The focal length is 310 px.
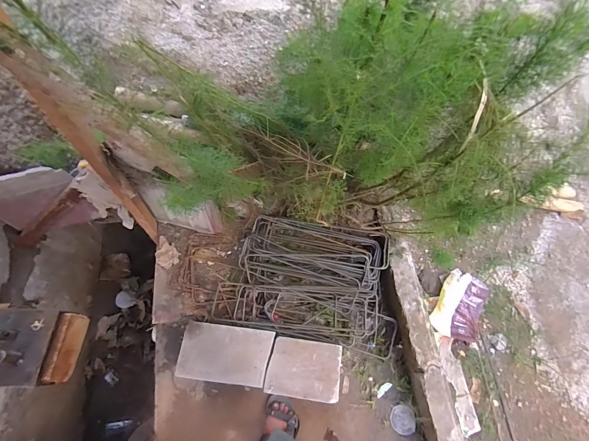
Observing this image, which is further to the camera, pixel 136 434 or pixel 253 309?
pixel 136 434

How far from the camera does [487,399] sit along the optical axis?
1126 millimetres

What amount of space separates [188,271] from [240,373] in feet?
1.557

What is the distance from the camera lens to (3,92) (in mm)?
1118

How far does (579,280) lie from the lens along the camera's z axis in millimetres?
1225

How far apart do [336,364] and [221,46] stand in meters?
1.228

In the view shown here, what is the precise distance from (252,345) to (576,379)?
1.195m

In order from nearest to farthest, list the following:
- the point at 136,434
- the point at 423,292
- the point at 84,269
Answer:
the point at 423,292
the point at 136,434
the point at 84,269

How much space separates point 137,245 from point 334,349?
1.351 m

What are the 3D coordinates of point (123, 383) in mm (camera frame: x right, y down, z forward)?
(-907, 868, 1641)

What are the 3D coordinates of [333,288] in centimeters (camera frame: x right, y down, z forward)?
(16.4, 28.5, 128.3)

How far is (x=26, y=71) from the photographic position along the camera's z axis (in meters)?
0.550

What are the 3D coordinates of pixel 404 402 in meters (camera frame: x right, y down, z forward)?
(0.409, 0.675, 1.137)

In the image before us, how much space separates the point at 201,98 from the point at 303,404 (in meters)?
1.113

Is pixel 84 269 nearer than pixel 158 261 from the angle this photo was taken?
No

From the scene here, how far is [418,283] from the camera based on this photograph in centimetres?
119.7

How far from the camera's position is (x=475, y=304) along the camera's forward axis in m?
1.237

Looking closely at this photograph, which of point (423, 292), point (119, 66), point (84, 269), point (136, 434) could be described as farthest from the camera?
point (84, 269)

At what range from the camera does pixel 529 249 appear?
50.28 inches

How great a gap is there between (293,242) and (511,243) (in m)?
0.919

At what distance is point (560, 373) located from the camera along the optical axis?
44.20 inches

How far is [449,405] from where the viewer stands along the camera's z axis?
3.415 ft
